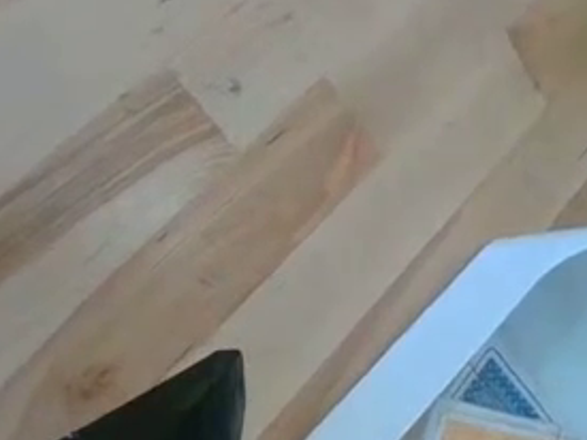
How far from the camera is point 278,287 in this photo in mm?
281

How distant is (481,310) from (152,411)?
0.692 feet

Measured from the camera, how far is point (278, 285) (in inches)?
11.07

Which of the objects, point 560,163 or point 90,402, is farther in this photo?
point 560,163

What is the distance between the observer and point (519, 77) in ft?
1.086

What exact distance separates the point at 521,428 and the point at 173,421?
0.783 feet

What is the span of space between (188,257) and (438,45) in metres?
0.147

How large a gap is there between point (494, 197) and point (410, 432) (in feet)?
0.406

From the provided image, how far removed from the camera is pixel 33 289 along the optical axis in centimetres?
24.5

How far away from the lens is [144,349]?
26.0cm

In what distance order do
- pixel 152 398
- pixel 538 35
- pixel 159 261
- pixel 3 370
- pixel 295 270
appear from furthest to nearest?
pixel 538 35
pixel 295 270
pixel 159 261
pixel 3 370
pixel 152 398

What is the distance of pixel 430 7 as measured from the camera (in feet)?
1.014

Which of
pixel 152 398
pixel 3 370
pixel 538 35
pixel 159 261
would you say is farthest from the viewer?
pixel 538 35

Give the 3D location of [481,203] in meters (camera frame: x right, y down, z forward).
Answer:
(0.090, -0.008, 0.322)

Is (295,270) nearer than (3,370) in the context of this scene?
No

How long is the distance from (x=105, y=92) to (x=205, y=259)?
0.228 ft

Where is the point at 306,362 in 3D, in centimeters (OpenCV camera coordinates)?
(0.6, 5.9, 28.7)

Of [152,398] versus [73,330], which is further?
[73,330]

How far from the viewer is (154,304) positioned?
0.262 meters

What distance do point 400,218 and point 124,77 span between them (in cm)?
12.7

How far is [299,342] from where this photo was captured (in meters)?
0.285

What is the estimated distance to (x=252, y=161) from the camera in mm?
276

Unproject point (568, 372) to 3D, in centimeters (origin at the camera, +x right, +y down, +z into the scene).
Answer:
(13.6, 7.6, 32.5)
